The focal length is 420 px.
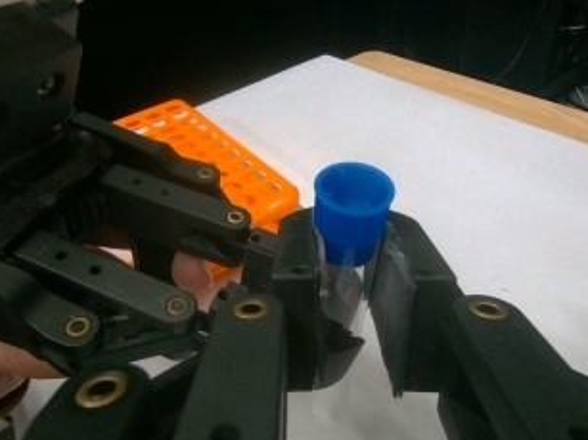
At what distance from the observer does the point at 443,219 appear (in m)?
0.335

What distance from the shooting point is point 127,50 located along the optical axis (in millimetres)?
890

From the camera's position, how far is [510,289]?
10.83 inches

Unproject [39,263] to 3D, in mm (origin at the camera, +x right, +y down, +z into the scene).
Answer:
(-63, 11, 105)

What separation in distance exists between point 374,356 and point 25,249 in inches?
7.97

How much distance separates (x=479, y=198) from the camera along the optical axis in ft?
1.144

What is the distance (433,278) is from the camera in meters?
0.073

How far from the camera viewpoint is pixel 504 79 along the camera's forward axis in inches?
58.12

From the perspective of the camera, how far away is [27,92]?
0.375ft

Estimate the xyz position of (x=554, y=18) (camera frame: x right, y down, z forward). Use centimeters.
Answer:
(83.6, -64.8, 130.9)

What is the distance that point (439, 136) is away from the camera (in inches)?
16.87

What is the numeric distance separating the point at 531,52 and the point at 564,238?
4.514ft

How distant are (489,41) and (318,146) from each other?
129.9 cm

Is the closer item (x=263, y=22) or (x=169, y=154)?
(x=169, y=154)

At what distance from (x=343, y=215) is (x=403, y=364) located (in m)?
0.033

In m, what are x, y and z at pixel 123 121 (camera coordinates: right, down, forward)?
(-0.180, -0.104, 0.444)

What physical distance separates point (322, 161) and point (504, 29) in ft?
4.294

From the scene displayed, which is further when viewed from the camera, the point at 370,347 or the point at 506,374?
the point at 370,347

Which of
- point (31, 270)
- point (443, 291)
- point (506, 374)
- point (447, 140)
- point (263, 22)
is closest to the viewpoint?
point (506, 374)

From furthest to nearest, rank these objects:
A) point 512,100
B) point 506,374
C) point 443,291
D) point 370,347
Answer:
point 512,100, point 370,347, point 443,291, point 506,374

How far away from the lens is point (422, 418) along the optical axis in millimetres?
221

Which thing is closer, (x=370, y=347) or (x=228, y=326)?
(x=228, y=326)

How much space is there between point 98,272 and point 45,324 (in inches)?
0.68
